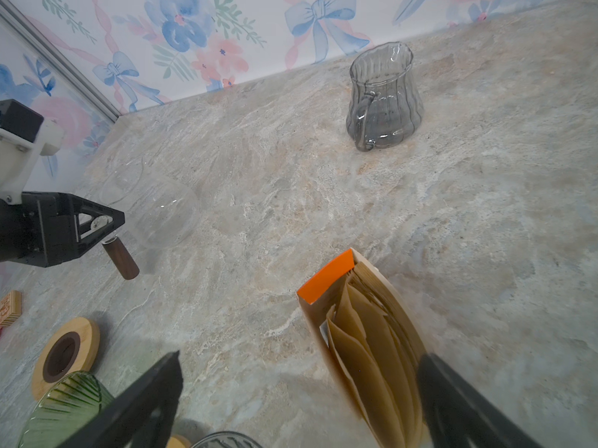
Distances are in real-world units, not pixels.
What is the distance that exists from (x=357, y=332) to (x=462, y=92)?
386 millimetres

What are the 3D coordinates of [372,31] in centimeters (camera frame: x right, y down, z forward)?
(15.1, -36.8, 51.1)

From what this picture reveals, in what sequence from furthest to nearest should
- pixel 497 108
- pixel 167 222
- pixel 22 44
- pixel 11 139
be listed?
1. pixel 22 44
2. pixel 167 222
3. pixel 497 108
4. pixel 11 139

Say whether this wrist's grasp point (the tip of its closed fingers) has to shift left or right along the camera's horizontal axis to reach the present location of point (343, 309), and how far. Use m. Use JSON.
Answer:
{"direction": "right", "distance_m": 0.032}

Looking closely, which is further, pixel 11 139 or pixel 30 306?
pixel 30 306

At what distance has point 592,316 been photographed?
214mm

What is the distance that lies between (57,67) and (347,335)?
0.96 metres

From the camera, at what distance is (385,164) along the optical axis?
0.36 metres

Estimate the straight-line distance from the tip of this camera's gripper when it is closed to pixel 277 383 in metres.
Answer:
0.21

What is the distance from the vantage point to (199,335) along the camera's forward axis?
32.6cm

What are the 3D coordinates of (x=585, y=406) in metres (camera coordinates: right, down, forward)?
(0.219, 0.130, 0.191)

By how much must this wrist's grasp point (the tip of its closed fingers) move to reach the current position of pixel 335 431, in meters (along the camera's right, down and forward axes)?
(0.034, 0.130, 0.139)

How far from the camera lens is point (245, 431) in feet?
0.84

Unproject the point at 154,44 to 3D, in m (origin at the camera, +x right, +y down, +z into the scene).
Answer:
(-0.347, -0.406, 0.608)

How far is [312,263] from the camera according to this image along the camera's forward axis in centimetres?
32.3

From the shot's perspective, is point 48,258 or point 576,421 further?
point 48,258

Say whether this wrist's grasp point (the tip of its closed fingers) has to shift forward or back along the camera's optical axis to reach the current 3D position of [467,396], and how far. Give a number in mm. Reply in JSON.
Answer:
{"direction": "back", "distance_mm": 26}

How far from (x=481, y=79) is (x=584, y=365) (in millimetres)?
358

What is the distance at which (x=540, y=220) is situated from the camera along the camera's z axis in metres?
0.26

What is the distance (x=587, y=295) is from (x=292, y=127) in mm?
427

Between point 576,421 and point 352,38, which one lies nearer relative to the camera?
point 576,421

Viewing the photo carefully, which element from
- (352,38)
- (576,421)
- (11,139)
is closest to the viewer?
(576,421)

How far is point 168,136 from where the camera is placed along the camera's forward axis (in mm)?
605

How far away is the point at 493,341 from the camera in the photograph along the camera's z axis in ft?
0.74

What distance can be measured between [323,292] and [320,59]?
55.5 centimetres

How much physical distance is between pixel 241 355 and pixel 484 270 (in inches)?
10.98

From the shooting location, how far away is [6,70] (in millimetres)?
593
